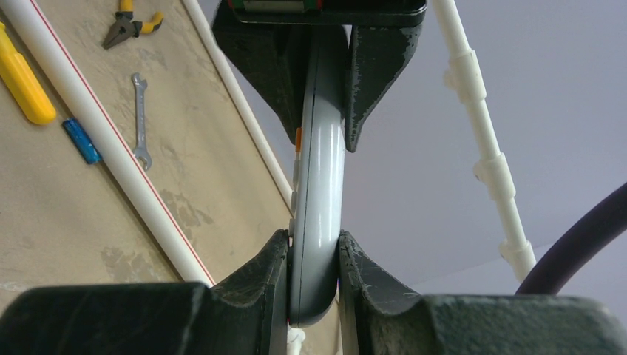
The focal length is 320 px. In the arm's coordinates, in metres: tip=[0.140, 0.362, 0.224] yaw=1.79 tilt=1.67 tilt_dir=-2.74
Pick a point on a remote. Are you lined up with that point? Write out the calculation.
Remote: pixel (317, 185)
Going straight down, the gripper lands at: (23, 349)
Gap right in the image ≈ -0.029 m (measured in the arm's xy plane; from this camera angle, the point appears right of the landing spot)
Gap up in the image ≈ -0.004 m
Image right, in the arm's axes = (cos(yaw), sin(yaw)) = (cos(1.79), sin(1.79)) = (-0.217, 0.976)
Image up, in the arm's axes = (-sin(yaw), cos(yaw)) = (-0.976, -0.217)
Move = gap right · image right + gap up · image up = -0.029 · (-0.217, 0.976) + (-0.004) · (-0.976, -0.217) = (0.010, -0.027) m
Target = tip + move = (0.140, 0.362) + (0.010, -0.027) = (0.150, 0.335) m
Length of the move = √(0.010² + (-0.027)²) = 0.029 m
Lined up (within 0.02 m)? 0.029 ≥ 0.02, so no
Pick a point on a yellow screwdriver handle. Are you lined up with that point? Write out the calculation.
Yellow screwdriver handle: pixel (21, 85)
Going straight down, the gripper lands at: (23, 349)
Gap right in the image ≈ -0.130 m
Gap up in the image ≈ 0.142 m
Image right, in the arm's axes = (cos(yaw), sin(yaw)) = (cos(1.79), sin(1.79)) = (-0.217, 0.976)
Image up, in the arm's axes = (-sin(yaw), cos(yaw)) = (-0.976, -0.217)
Move = gap right · image right + gap up · image up = -0.130 · (-0.217, 0.976) + 0.142 · (-0.976, -0.217) = (-0.110, -0.158) m
Target = tip + move = (0.140, 0.362) + (-0.110, -0.158) = (0.030, 0.204) m
Length of the move = √((-0.110)² + (-0.158)²) = 0.193 m
Lined up (within 0.02 m)? 0.193 ≥ 0.02, so no
